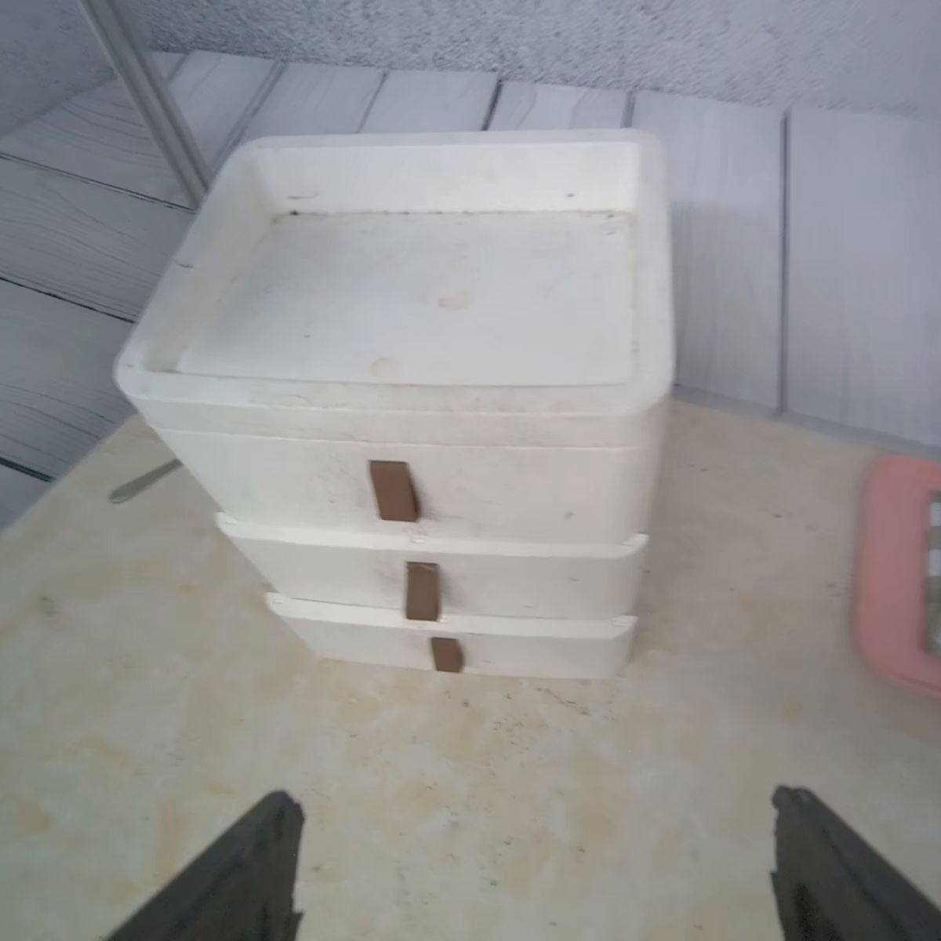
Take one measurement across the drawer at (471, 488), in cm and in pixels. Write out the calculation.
Real span ≈ 24.0 cm
Endpoints: (199, 482), (653, 492)
Apparent span = √((653 − 199)² + (492 − 482)²) = 454 px
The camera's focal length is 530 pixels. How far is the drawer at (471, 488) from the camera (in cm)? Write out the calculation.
Distance = focal length × real span ÷ apparent span = 530 × 24.0 ÷ 454 = 28.0 cm
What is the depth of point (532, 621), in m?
0.342
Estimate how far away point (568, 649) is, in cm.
36.0
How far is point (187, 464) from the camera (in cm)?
27.5
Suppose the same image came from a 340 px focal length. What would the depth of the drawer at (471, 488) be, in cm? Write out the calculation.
Distance = focal length × real span ÷ apparent span = 340 × 24.0 ÷ 454 = 18.0 cm
